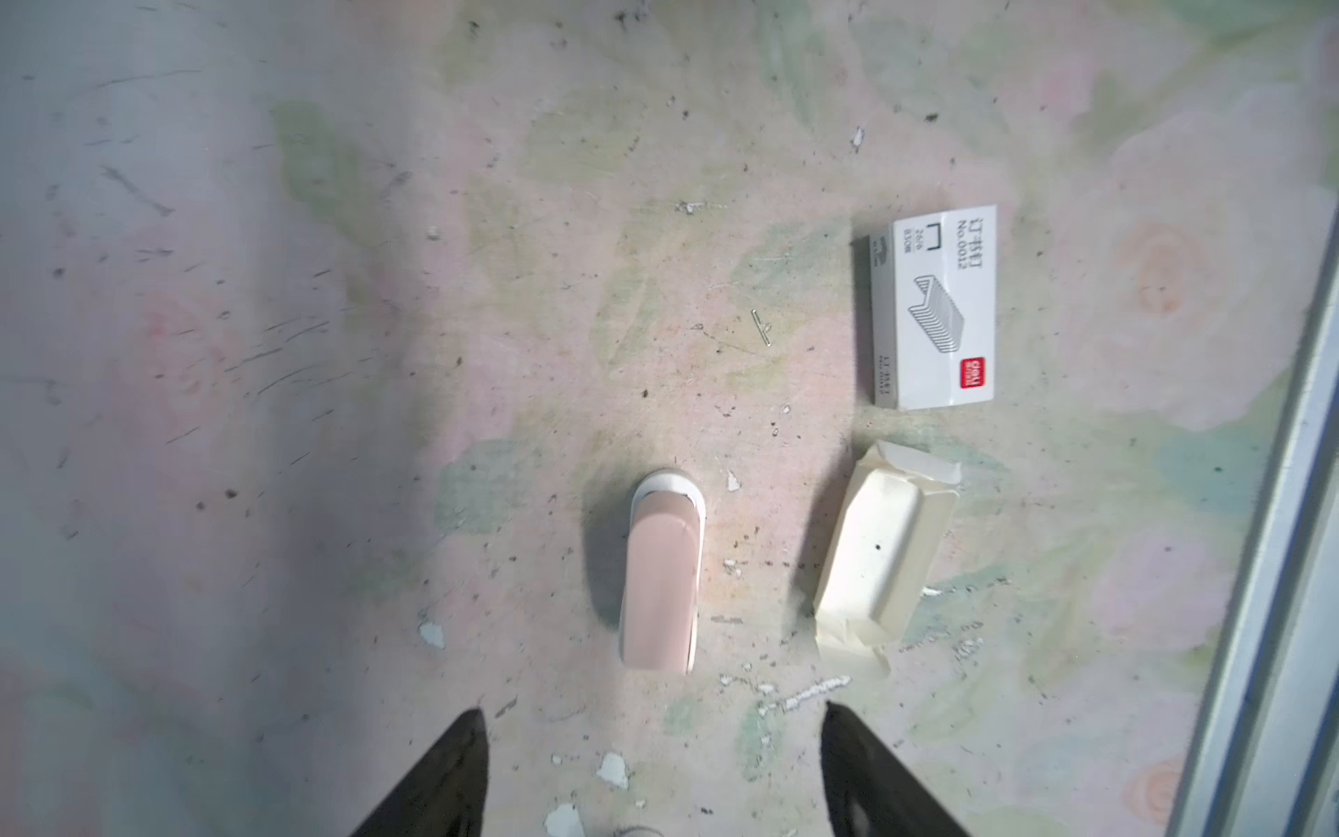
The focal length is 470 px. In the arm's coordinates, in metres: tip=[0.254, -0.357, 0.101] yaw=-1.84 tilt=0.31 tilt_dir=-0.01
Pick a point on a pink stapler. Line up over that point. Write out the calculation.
Pink stapler: pixel (661, 579)
Going straight down, the gripper lands at: (663, 587)
Error right in the picture ≈ -0.001 m
Error up in the picture ≈ 0.002 m
Picture right, in the arm's axes = (cos(yaw), sin(yaw)) = (cos(-1.84), sin(-1.84)) = (-0.266, -0.964)
Picture up, in the arm's axes = (-sin(yaw), cos(yaw)) = (0.964, -0.266)
Move = error right × picture right + error up × picture up = -0.001 × (-0.266, -0.964) + 0.002 × (0.964, -0.266) = (0.002, 0.000) m
Goal = tip + move = (0.254, -0.357) + (0.002, 0.000) = (0.256, -0.357) m
Distance to move = √(0.002² + 0.000²) = 0.002 m
Lined up already (within 0.02 m)? 0.002 < 0.02, so yes
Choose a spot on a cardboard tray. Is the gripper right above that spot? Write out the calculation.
Cardboard tray: pixel (881, 552)
Going straight down, the gripper lands at: (663, 587)
Error right in the picture ≈ 0.076 m
Error up in the picture ≈ 0.006 m
Picture right, in the arm's axes = (cos(yaw), sin(yaw)) = (cos(-1.84), sin(-1.84)) = (-0.266, -0.964)
Picture up, in the arm's axes = (-sin(yaw), cos(yaw)) = (0.964, -0.266)
Move = error right × picture right + error up × picture up = 0.076 × (-0.266, -0.964) + 0.006 × (0.964, -0.266) = (-0.014, -0.075) m
Goal = tip + move = (0.254, -0.357) + (-0.014, -0.075) = (0.240, -0.432) m
Distance to move = √((-0.014)² + (-0.075)²) = 0.076 m
Lined up (within 0.02 m)? 0.076 ≥ 0.02, so no
